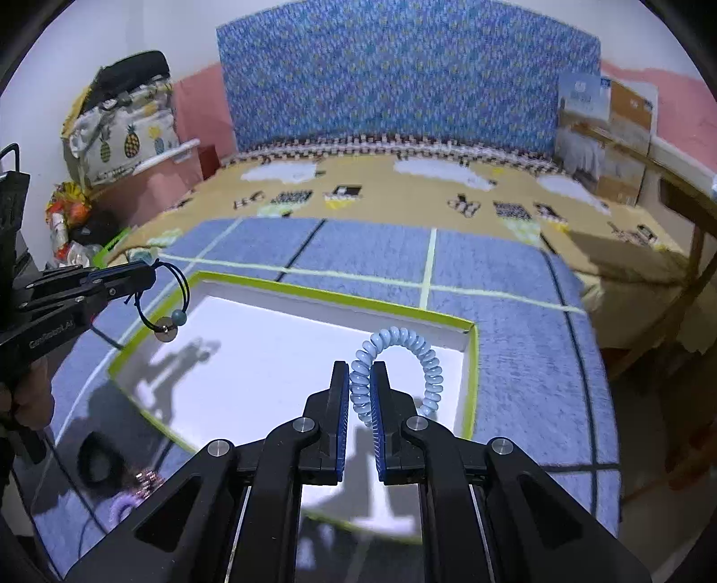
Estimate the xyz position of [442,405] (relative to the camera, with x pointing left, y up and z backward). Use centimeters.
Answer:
(-6.0, -7.3, -17.6)

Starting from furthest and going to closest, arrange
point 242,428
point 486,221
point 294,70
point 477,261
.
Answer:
point 294,70, point 486,221, point 477,261, point 242,428

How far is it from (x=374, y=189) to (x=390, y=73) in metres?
0.788

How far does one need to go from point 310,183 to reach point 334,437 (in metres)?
0.778

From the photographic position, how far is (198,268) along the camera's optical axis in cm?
33.0

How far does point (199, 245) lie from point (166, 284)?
0.096 meters

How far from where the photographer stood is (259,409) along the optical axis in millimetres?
181

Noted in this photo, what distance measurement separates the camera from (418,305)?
0.835ft

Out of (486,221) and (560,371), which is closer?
(560,371)

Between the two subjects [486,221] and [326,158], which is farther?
[326,158]

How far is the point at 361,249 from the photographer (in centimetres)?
32.7

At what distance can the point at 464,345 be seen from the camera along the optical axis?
19.9cm

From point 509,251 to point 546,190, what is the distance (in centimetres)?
66.8

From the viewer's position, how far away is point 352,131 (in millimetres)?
1160

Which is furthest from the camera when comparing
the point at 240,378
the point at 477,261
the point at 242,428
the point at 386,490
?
the point at 477,261

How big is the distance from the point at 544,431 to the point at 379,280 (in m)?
0.208

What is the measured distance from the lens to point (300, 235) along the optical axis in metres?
0.364

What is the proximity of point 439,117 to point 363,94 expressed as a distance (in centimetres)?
36.8

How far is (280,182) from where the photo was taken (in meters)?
0.782

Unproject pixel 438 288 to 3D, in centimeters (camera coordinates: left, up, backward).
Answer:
(-8.1, 1.2, -26.8)

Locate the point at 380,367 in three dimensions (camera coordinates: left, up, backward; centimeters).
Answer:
(-1.0, -2.8, -11.3)

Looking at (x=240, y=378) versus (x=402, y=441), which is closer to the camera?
(x=402, y=441)

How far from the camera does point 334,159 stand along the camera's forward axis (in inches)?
36.97
